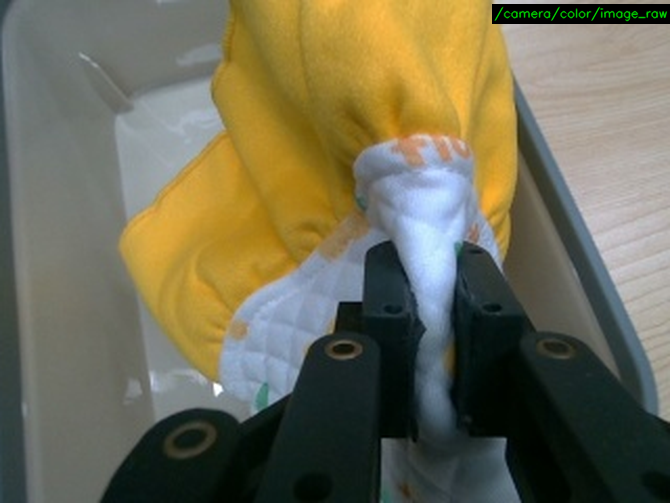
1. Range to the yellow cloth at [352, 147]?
approximately 3.7 inches
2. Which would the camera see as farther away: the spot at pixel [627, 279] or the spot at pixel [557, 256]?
the spot at pixel [627, 279]
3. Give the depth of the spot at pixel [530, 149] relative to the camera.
approximately 6.3 inches
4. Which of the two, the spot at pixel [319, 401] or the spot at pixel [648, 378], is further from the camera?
the spot at pixel [648, 378]
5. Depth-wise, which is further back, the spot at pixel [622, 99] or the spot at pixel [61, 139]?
the spot at pixel [622, 99]
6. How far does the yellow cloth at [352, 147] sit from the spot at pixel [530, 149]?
approximately 3.8 inches
